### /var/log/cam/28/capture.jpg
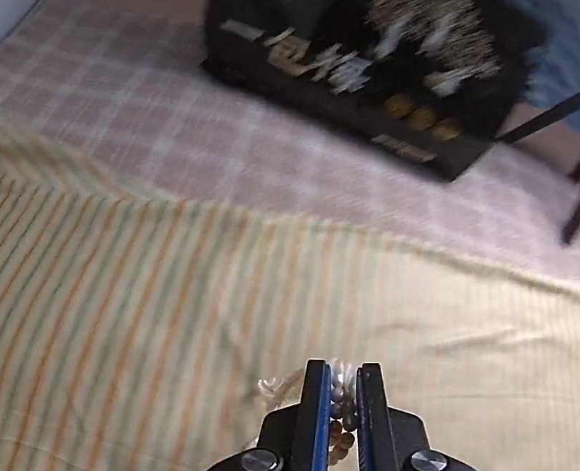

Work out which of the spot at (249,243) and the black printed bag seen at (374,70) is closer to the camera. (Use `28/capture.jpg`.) The spot at (249,243).
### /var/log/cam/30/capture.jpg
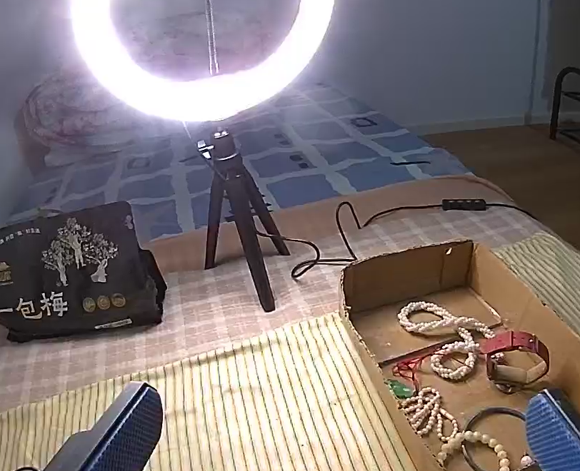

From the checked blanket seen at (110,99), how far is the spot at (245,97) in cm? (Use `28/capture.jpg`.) Roughly 10.0 cm.
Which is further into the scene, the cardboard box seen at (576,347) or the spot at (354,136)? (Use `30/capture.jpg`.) The spot at (354,136).
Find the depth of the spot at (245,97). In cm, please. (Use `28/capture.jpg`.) Roughly 31.9 cm.
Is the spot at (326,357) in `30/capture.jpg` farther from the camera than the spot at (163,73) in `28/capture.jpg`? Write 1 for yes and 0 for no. 1
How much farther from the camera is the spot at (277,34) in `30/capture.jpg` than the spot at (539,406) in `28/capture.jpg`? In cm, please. 18.0 cm.
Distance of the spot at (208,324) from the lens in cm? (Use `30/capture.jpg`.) Roughly 47.8 cm.
